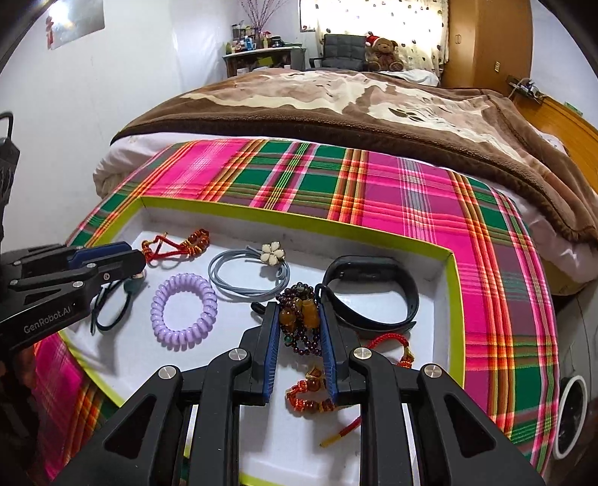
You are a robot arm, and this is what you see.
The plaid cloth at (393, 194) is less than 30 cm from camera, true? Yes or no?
yes
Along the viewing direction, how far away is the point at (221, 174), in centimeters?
It's about 26.4 cm away.
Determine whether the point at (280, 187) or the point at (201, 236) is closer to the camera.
The point at (201, 236) is closer.
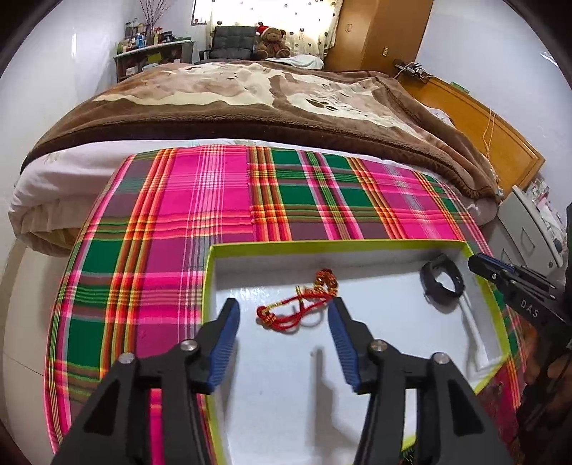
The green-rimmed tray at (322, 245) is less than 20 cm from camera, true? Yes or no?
yes
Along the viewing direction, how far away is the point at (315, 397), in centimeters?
It's about 11.6 cm away.
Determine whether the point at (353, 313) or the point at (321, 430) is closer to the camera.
The point at (321, 430) is closer.
